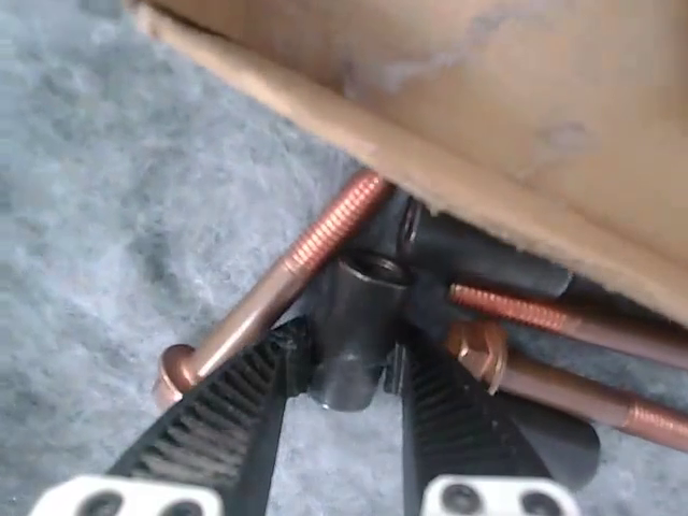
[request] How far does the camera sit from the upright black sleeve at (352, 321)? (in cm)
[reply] Roughly 11 cm
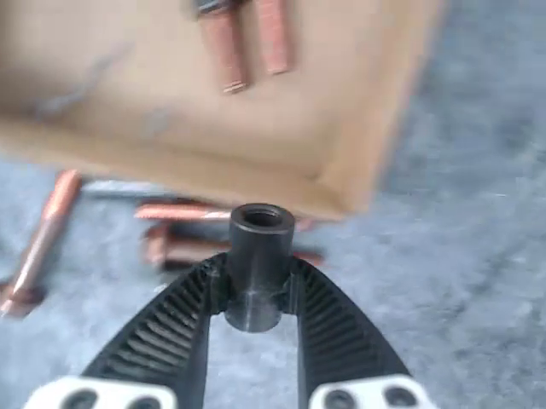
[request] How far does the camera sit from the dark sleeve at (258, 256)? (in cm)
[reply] Roughly 11 cm
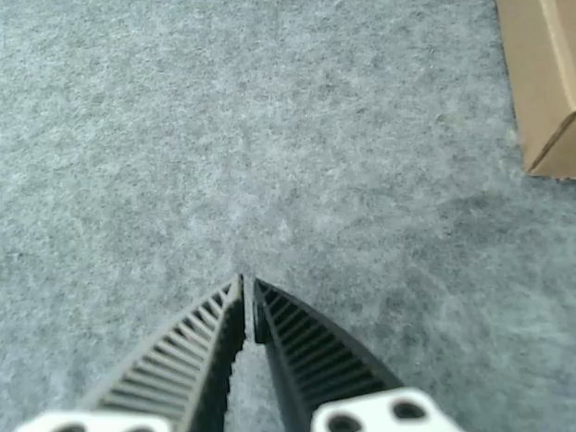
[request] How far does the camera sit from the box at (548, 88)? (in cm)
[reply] Roughly 16 cm
